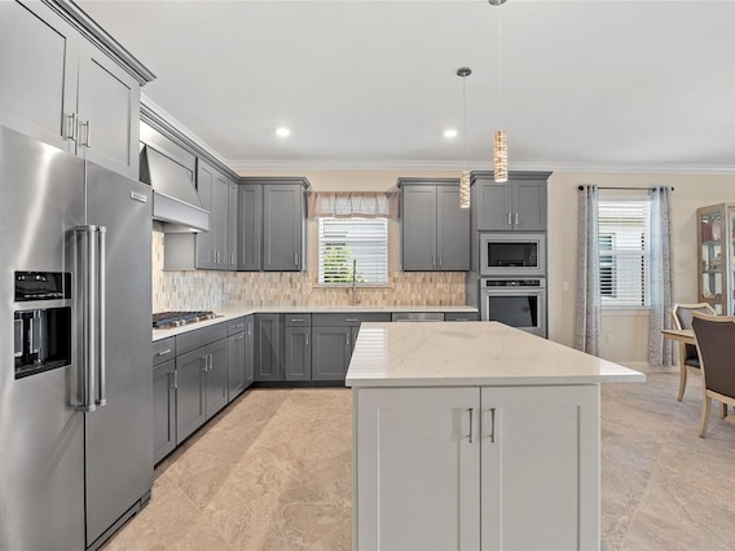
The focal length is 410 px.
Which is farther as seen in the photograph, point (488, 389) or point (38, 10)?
point (38, 10)

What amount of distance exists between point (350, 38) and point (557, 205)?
3766mm

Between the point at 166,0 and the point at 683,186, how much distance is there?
607 centimetres

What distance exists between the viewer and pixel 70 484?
1.75 meters

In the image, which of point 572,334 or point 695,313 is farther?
point 572,334

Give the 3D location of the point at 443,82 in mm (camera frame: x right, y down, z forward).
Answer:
(578, -1466, 3107)

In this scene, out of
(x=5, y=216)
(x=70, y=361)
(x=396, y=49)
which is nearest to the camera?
(x=5, y=216)

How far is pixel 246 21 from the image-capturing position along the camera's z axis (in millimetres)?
2442

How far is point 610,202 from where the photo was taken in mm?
5273

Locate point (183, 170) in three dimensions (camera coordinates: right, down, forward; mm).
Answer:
(-1578, -907, 3621)

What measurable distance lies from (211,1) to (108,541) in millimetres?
2793

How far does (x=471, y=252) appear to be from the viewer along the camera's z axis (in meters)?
4.85

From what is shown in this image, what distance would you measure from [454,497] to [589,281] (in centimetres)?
438

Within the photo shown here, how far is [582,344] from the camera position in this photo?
198 inches

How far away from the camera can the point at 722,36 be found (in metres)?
2.47

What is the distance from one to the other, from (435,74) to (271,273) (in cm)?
317

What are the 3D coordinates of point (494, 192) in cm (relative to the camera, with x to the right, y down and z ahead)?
(146, -96, 467)

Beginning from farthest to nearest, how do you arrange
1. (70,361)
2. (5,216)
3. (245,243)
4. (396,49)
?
(245,243)
(396,49)
(70,361)
(5,216)

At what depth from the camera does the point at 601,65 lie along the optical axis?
283 centimetres

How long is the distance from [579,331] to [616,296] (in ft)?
2.45

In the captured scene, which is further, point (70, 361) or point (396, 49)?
point (396, 49)

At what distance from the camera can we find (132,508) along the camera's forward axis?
220cm

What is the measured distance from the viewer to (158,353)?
265 centimetres
